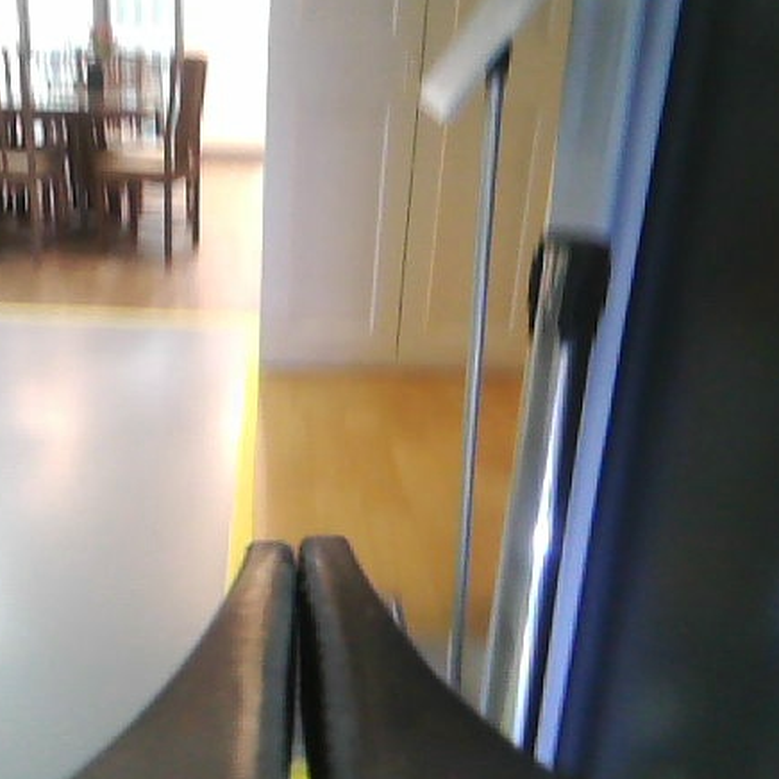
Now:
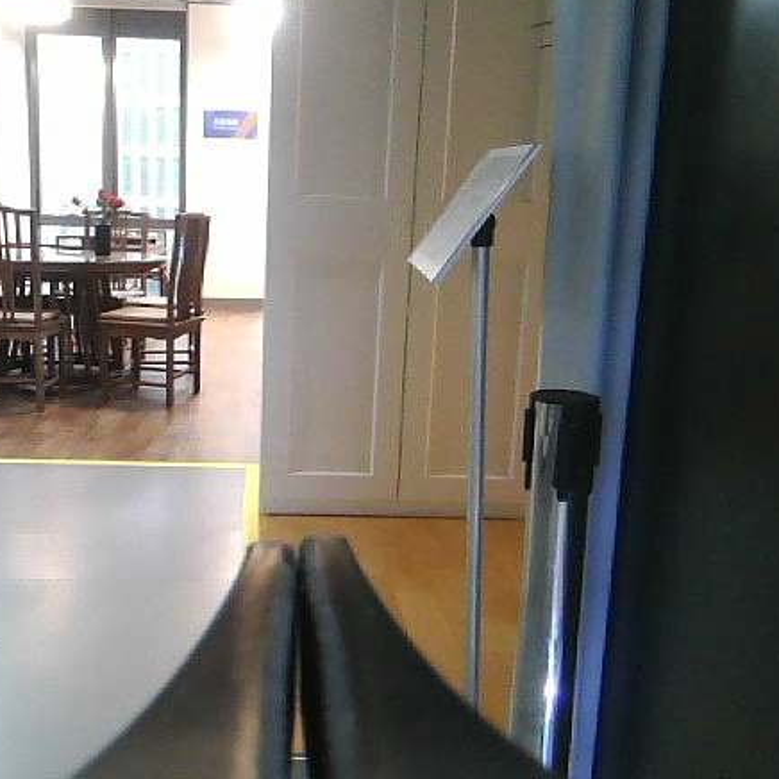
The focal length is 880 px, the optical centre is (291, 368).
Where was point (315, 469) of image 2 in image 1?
[315, 322]
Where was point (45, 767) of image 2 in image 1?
[52, 601]
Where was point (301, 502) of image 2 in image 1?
[300, 357]
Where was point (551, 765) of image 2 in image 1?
[536, 616]
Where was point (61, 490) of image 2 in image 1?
[61, 340]
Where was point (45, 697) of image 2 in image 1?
[50, 537]
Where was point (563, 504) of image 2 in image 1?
[564, 362]
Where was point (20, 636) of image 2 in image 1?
[24, 480]
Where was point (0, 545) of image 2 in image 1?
[2, 393]
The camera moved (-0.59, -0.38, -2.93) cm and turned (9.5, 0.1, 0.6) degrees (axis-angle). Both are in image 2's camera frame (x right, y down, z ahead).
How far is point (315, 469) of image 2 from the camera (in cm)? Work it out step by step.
Same point in image 1: (315, 322)
Lens distortion: small
Without the rotation = (315, 322) rotated by (-9.5, -0.1, -0.6) degrees = (314, 468)
Shift in x = 314 − 315 = -1 px, too small to triangulate
Estimated depth ≈ 321.3 cm
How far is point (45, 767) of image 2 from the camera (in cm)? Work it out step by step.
Same point in image 1: (52, 601)
Lens distortion: small
Without the rotation = (52, 601) rotated by (-9.5, -0.1, -0.6) degrees = (39, 769)
Shift in x = 39 − 45 = -6 px, too small to triangulate
Estimated depth ≈ 168.8 cm
